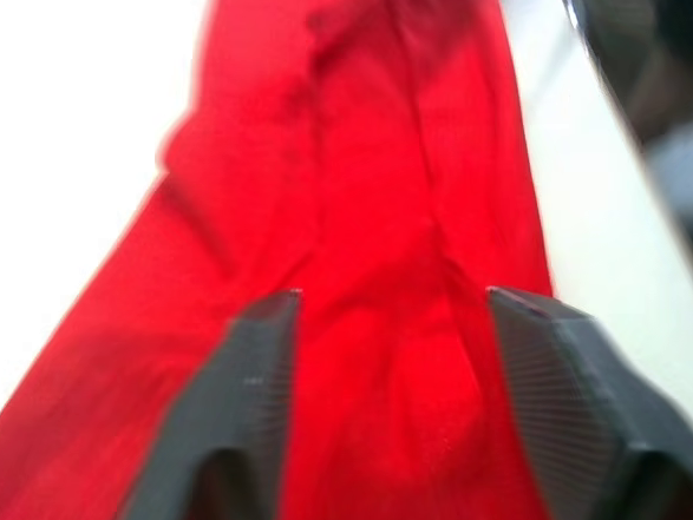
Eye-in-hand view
The point at [444, 6] lies at roughly 27 cm from the camera.
The distance between the lens and the point at [403, 89] is 24 cm.
Seen from the camera, the point at [461, 166] lies at a depth of 19 cm.
